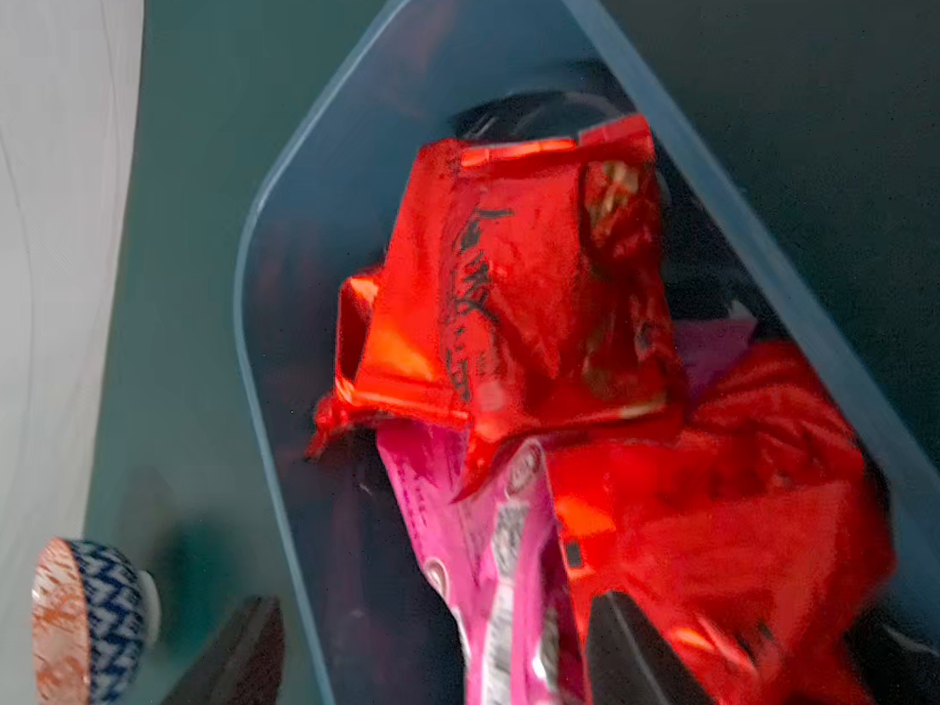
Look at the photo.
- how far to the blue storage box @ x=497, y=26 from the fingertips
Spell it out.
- sixteen centimetres
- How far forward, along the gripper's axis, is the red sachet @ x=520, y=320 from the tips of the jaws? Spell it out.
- five centimetres
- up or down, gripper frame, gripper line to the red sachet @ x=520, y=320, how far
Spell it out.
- up: three centimetres
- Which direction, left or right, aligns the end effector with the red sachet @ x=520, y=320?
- right
